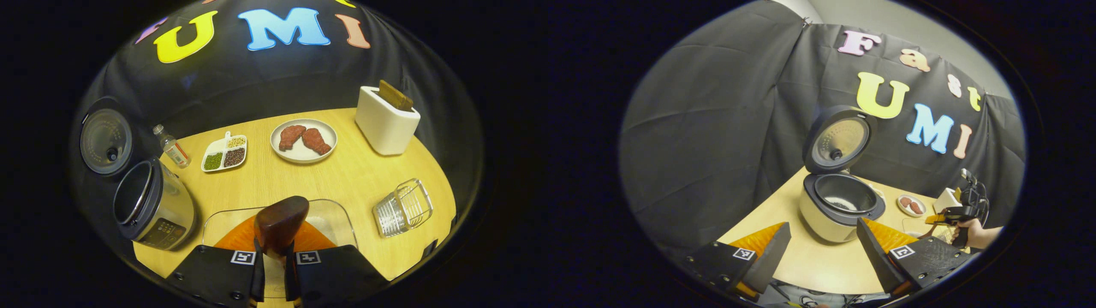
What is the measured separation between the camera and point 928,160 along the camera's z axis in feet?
2.671

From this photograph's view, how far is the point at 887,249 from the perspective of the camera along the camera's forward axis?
2.82 inches

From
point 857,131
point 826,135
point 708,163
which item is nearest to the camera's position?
point 826,135

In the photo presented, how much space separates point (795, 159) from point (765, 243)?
3.092ft

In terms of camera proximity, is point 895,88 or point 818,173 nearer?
point 818,173

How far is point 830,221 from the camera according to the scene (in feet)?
1.029

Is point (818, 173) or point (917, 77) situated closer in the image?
point (818, 173)

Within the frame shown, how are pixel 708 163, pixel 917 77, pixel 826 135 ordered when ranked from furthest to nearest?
1. pixel 917 77
2. pixel 708 163
3. pixel 826 135

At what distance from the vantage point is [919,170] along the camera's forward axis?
2.781 feet

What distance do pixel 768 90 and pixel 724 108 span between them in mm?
341

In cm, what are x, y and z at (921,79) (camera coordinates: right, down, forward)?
(72.2, -67.0, 64.2)

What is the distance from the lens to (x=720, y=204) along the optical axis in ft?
2.107

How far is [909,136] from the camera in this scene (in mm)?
806

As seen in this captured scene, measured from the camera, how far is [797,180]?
0.714 meters

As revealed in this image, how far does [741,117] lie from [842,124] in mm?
618

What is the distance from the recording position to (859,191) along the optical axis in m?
0.514

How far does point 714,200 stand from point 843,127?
854 mm

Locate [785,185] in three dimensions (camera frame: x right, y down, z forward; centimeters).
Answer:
(-19.1, 15.1, 64.8)

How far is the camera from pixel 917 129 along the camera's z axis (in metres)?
0.774

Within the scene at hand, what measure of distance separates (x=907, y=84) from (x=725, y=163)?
1319 millimetres

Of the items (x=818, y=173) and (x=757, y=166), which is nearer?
(x=818, y=173)

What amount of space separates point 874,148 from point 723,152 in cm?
95.1

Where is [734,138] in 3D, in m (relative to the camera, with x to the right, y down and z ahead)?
(-0.517, -0.132, 0.673)
